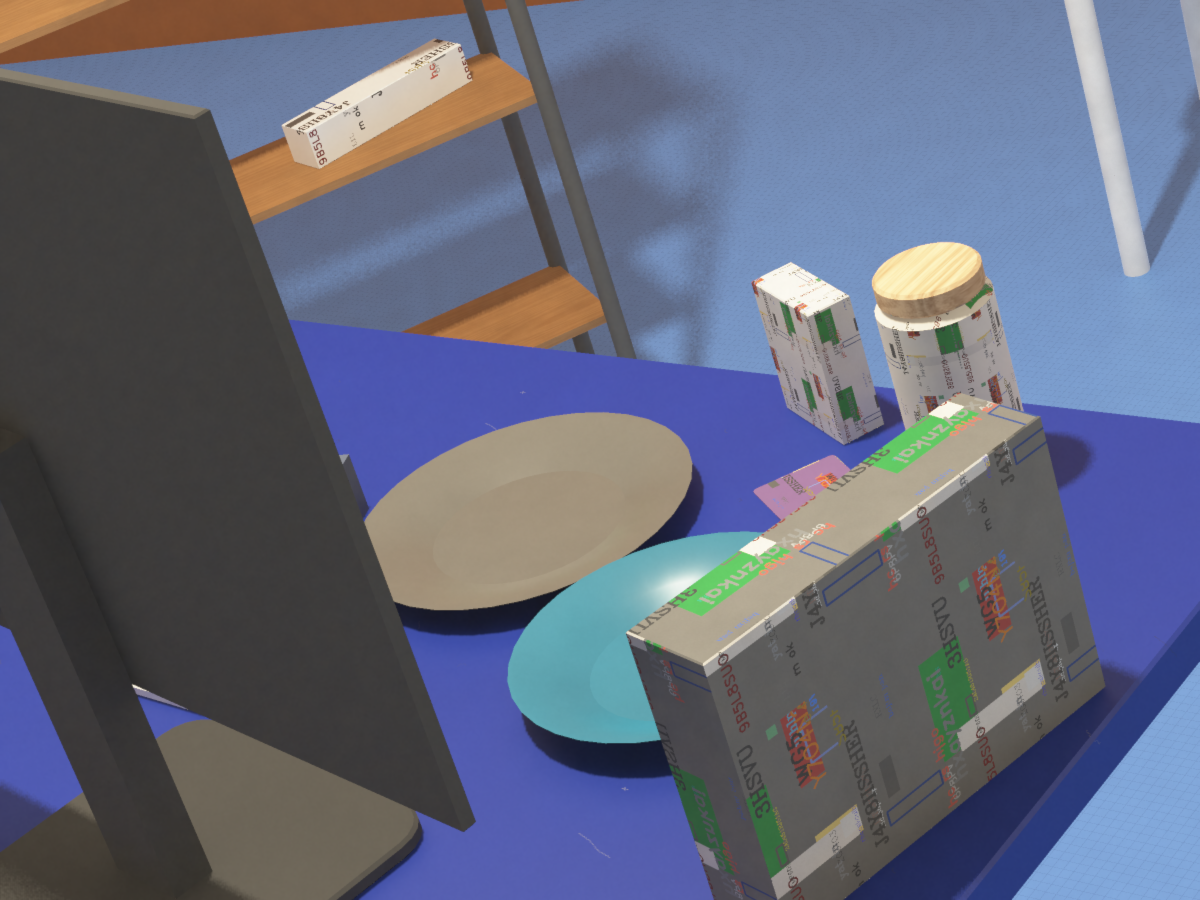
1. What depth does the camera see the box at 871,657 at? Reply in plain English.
4.6 feet.
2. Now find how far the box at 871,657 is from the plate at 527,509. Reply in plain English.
I'd say 1.5 feet.
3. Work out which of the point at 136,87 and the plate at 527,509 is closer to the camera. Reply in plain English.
The plate at 527,509 sits closer.
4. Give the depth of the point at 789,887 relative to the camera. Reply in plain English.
Depth: 4.6 feet.
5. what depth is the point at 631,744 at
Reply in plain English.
The point at 631,744 sits about 5.3 feet away.
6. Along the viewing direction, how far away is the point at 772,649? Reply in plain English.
Estimated at 4.5 feet.
